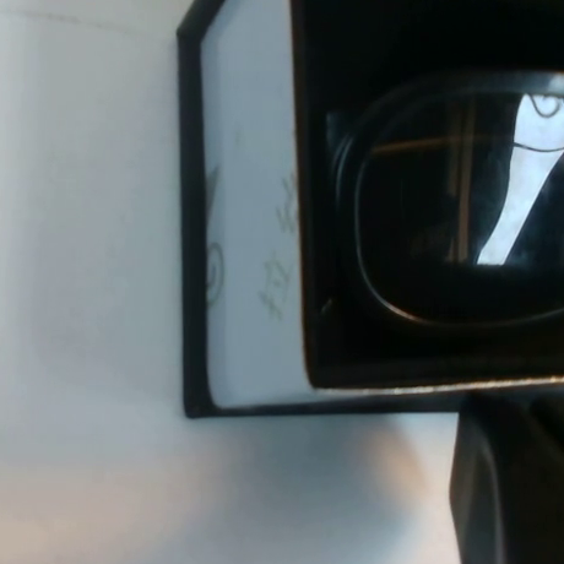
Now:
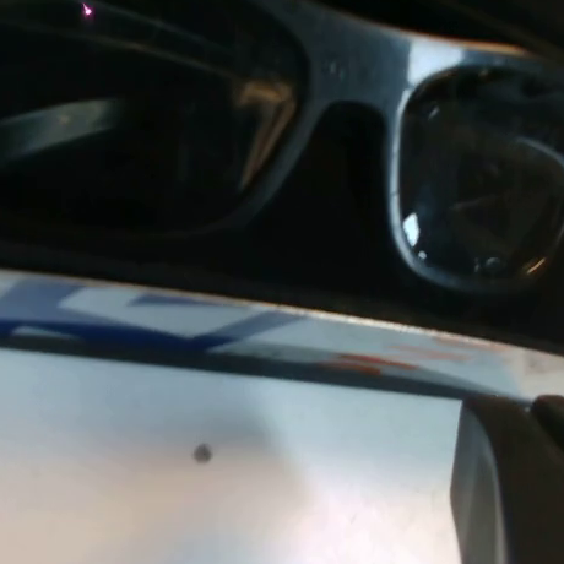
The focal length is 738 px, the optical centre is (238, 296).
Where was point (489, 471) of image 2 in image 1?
on the gripper
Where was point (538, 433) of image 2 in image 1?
on the gripper
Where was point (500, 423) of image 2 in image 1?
on the gripper
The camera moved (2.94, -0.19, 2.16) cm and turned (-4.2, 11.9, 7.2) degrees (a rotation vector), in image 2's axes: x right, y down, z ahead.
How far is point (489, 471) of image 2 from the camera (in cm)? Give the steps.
In image 1: it moves with the camera, so can't triangulate
Estimated depth ≈ 8.7 cm
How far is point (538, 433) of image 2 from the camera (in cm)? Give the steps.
In image 1: it moves with the camera, so can't triangulate
Estimated depth ≈ 9.6 cm
